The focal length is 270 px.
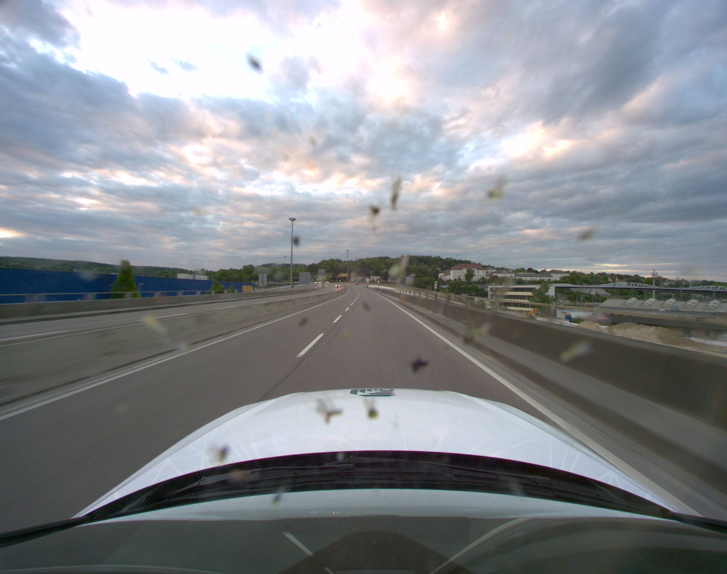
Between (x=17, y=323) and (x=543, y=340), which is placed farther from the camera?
(x=17, y=323)

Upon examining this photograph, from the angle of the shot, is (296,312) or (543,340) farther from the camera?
(296,312)

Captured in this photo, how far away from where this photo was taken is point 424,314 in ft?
43.9

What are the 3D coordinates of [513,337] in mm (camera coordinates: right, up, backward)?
(3316, -1177, -6220)

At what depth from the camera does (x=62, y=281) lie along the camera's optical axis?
153 feet

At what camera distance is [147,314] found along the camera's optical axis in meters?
15.1

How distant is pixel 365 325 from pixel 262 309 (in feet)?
21.2

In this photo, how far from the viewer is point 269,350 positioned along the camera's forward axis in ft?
21.9

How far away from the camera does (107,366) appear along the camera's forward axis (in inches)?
204

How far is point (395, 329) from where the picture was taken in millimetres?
9718

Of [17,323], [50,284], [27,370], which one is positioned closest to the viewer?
[27,370]

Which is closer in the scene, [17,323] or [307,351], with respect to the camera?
[307,351]

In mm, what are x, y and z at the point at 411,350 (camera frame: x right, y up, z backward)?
(1020, -1521, -6450)

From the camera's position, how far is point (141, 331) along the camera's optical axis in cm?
675

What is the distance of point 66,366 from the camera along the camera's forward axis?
4.92 m

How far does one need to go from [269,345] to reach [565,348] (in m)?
6.50

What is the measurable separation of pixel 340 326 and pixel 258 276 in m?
75.2

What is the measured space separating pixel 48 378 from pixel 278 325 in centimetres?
686

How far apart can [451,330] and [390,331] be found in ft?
6.54

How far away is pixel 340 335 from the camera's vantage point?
869 cm

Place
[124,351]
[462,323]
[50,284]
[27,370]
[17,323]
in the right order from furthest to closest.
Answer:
[50,284], [17,323], [462,323], [124,351], [27,370]

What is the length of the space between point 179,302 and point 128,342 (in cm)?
1773

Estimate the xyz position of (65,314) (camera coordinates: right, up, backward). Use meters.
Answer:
(-14.83, -1.39, -13.32)
